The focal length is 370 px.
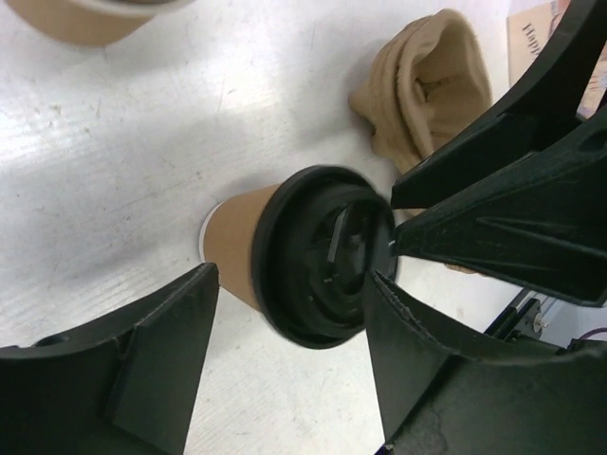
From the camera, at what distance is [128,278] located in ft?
0.704

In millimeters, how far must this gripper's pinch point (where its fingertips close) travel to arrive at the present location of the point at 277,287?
13

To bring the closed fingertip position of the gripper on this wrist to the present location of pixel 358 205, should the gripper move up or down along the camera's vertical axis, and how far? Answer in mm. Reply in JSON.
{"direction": "up", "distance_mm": 29}

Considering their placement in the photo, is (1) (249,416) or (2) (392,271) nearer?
(2) (392,271)

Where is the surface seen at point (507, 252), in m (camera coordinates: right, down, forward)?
(0.085, 0.009, 0.153)

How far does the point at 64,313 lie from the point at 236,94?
16.3 centimetres

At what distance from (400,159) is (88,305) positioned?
22.5cm

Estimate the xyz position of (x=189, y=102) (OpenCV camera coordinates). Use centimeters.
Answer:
(-6.8, -7.8, 22.4)

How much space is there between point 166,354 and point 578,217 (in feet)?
0.492

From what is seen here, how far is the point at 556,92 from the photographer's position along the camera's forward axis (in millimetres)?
160

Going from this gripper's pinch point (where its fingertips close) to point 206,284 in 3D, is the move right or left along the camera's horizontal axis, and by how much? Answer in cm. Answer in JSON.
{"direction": "left", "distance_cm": 2.9}

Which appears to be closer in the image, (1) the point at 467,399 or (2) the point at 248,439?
(1) the point at 467,399

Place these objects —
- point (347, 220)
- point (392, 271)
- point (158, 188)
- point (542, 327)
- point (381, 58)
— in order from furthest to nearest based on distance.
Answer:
point (542, 327)
point (381, 58)
point (158, 188)
point (392, 271)
point (347, 220)

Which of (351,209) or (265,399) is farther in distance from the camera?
(265,399)

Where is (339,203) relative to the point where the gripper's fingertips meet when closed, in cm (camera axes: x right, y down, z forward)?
(2.1, -2.9, 1.0)

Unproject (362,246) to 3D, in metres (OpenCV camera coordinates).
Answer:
(0.028, 0.007, 0.172)

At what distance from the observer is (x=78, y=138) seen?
192mm

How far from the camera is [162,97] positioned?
215mm

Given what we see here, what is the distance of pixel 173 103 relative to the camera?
218 millimetres

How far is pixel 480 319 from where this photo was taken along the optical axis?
1.535 ft

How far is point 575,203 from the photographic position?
136 mm

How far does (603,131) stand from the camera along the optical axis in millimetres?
120

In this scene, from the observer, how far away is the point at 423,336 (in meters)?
0.080

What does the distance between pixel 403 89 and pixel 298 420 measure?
10.38 inches

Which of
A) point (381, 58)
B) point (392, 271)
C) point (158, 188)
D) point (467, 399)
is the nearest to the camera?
point (467, 399)

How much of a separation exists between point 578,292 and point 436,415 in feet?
0.370

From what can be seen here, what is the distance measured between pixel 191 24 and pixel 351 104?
13.3 centimetres
